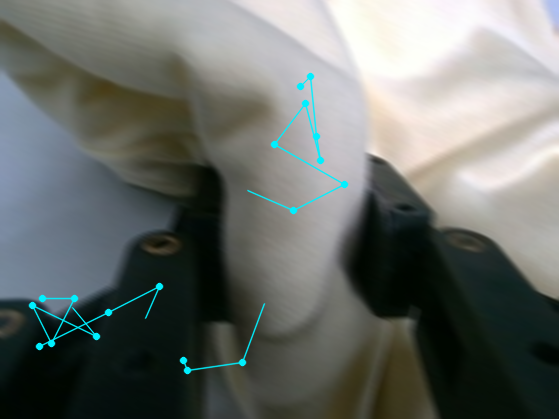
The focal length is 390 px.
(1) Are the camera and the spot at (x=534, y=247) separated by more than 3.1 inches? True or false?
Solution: true
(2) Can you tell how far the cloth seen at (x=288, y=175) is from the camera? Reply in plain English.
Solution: Its depth is about 2.8 inches.
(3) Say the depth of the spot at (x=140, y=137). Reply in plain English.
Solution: Somewhere near 3.8 inches.
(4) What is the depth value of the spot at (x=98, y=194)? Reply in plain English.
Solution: The camera is 5.6 inches from the spot at (x=98, y=194).
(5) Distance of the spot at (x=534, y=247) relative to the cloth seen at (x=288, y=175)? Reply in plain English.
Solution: 5.1 inches or so.
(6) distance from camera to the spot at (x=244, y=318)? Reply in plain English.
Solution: Around 3.2 inches.
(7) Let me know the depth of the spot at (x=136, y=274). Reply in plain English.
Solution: Approximately 2.8 inches.
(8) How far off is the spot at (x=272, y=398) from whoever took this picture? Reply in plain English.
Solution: It's about 3.3 inches away.
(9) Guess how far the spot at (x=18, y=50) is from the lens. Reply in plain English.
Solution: Close to 3.4 inches.
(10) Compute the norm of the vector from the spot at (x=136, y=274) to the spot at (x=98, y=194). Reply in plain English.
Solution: Just about 3.2 inches.
